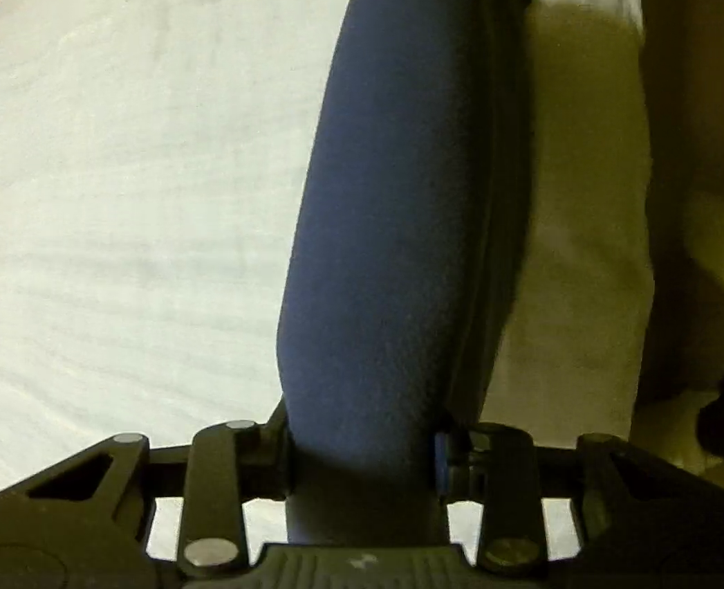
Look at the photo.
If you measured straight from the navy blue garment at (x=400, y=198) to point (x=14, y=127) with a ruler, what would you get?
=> 118.9 centimeters
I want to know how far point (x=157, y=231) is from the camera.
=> 57.8 centimeters
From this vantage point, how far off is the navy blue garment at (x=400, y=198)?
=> 11.9 centimeters
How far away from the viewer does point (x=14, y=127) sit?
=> 93.2 centimeters
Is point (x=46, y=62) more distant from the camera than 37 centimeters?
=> yes
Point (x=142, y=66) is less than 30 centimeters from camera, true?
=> no
